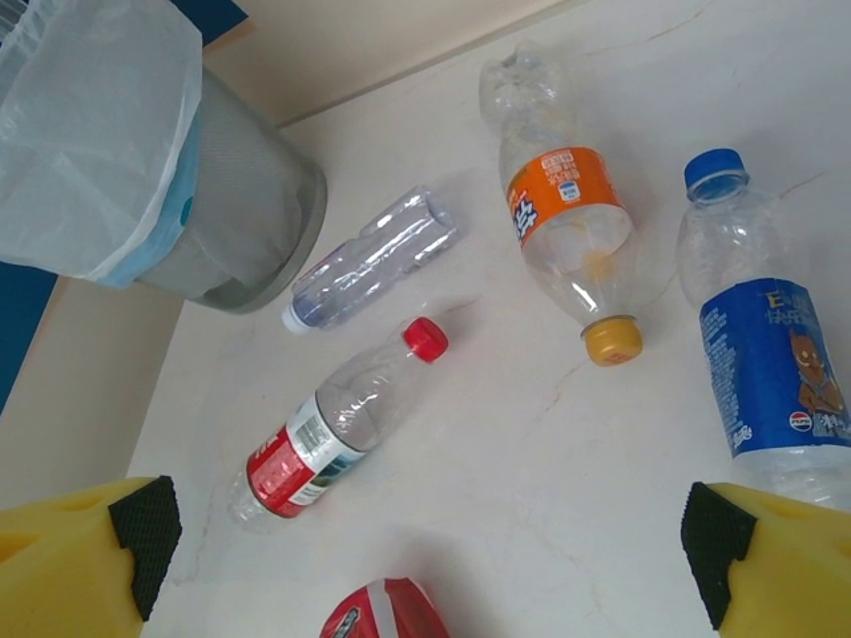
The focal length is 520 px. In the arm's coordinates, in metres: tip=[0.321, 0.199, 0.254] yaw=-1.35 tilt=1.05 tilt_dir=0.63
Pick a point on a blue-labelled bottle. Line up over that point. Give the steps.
Blue-labelled bottle: at (778, 395)
Spot straight below the gripper: (694, 550)
Error right in the picture: about 0.056 m
Error up in the picture: about 0.056 m
Picture right, in the arm's axes = (cos(yaw), sin(yaw)) = (cos(-1.35), sin(-1.35)) = (0.219, -0.976)
Picture up, in the arm's axes = (-sin(yaw), cos(yaw)) = (0.976, 0.219)
Move = error right * picture right + error up * picture up = 0.056 * (0.219, -0.976) + 0.056 * (0.976, 0.219) = (0.067, -0.042) m
New position = tip + move = (0.321, 0.199) + (0.067, -0.042) = (0.388, 0.157) m
Length of the move = sqrt(0.067^2 + (-0.042)^2) = 0.079 m
Already lined up (within 0.02 m)? 0.079 >= 0.02, so no
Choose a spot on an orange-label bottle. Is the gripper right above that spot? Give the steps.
Orange-label bottle: at (563, 180)
Spot straight below the gripper: (694, 550)
Error right in the picture: about -0.020 m
Error up in the picture: about 0.205 m
Picture right, in the arm's axes = (cos(yaw), sin(yaw)) = (cos(-1.35), sin(-1.35)) = (0.219, -0.976)
Picture up, in the arm's axes = (-sin(yaw), cos(yaw)) = (0.976, 0.219)
Move = error right * picture right + error up * picture up = -0.020 * (0.219, -0.976) + 0.205 * (0.976, 0.219) = (0.196, 0.064) m
New position = tip + move = (0.321, 0.199) + (0.196, 0.064) = (0.517, 0.263) m
Length of the move = sqrt(0.196^2 + 0.064^2) = 0.206 m
Lined up (within 0.02 m)? 0.206 >= 0.02, so no
